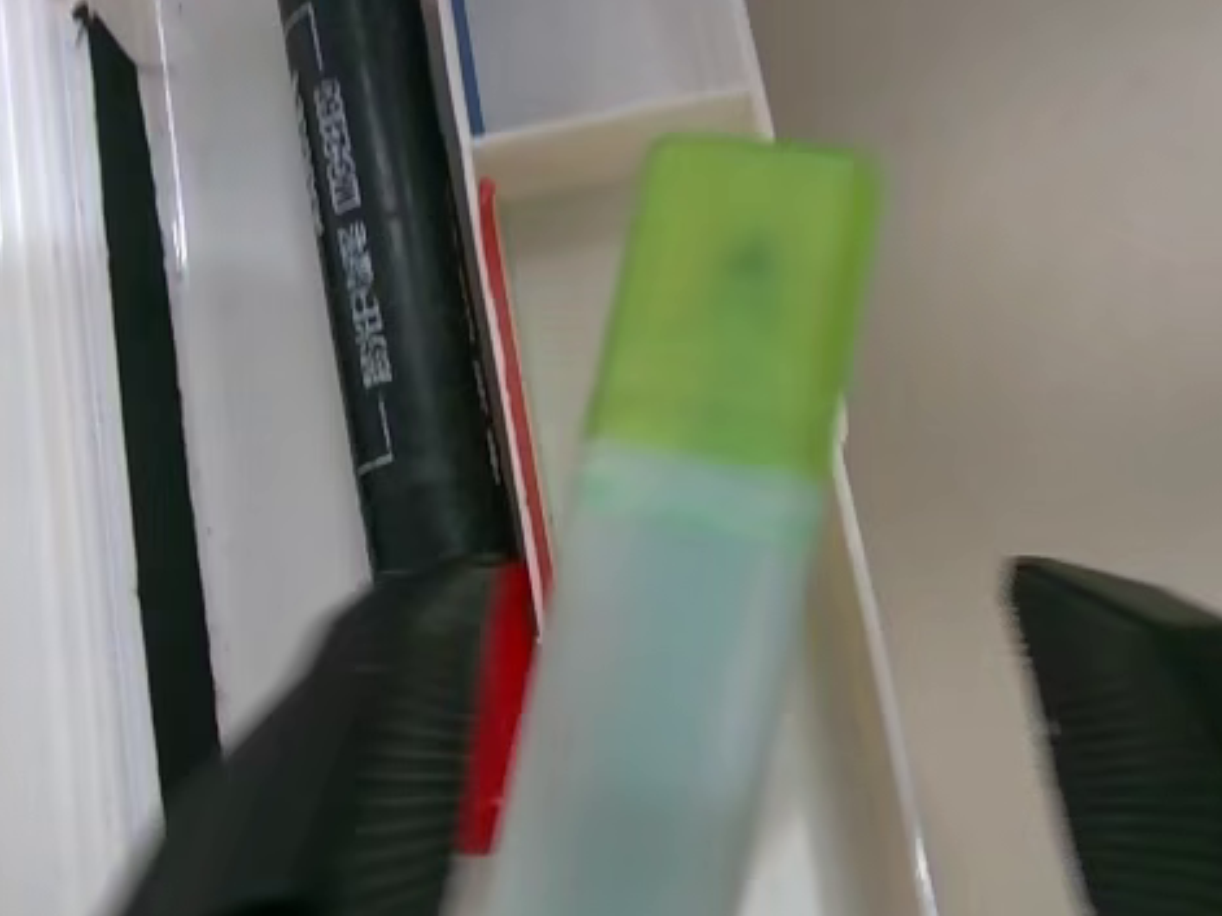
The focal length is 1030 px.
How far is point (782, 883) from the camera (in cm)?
11.9
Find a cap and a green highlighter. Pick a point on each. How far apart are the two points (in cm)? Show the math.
Cap: pixel (735, 312), depth ≈ 10.2 cm
Green highlighter: pixel (691, 530), depth ≈ 9.9 cm
Difference across the image ≈ 2.2 cm
Depth difference = 10.2 − 9.9 = 0.3 cm
Distance = √(difference across the image² + depth difference²) = √(2.2² + 0.3²) = 2.2 cm
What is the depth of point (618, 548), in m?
0.101
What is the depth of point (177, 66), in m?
0.150
